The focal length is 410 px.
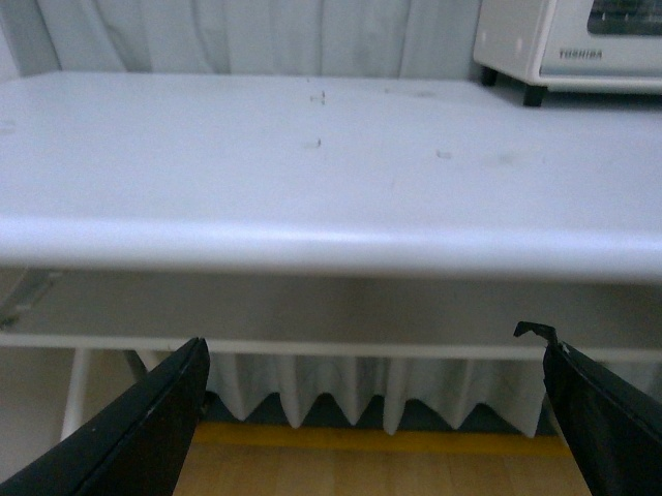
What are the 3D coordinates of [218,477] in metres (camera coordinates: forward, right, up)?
(0.859, -0.235, -0.470)

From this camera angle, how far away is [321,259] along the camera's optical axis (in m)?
0.24

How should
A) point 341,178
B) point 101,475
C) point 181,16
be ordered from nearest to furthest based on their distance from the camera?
point 101,475 < point 341,178 < point 181,16

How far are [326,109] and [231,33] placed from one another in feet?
0.72

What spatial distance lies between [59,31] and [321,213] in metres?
0.57

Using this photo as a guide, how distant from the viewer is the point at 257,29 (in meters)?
0.57

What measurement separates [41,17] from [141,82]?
16.6cm

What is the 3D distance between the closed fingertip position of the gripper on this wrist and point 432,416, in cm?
92.8

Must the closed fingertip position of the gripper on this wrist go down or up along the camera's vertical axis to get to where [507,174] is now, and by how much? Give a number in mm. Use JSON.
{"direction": "up", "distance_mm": 84}

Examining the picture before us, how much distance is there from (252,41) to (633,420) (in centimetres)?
62.7

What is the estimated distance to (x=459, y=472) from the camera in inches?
34.24

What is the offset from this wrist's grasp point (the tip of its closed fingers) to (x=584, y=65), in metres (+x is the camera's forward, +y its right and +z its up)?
(0.315, 0.250, 0.214)

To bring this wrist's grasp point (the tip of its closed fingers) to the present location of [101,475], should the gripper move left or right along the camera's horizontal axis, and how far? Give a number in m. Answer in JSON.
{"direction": "left", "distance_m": 0.043}

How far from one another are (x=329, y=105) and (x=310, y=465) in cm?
74.3

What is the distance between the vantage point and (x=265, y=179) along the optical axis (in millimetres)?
303

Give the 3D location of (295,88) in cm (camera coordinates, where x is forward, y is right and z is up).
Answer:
(56.0, -4.8, 22.5)

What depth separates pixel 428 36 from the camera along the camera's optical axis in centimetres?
57.9

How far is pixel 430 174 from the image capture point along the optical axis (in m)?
0.32

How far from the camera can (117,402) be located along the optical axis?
0.07 meters

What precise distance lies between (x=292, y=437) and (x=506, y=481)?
0.46 meters

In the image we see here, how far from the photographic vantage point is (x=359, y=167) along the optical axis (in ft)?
1.07

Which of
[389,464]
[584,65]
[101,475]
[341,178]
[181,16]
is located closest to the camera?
[101,475]

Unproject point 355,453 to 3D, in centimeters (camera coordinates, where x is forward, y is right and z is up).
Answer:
(89.7, 5.3, -43.5)

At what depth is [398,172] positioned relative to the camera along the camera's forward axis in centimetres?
31.9

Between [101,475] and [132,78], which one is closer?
[101,475]

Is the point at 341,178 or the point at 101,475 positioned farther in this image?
the point at 341,178
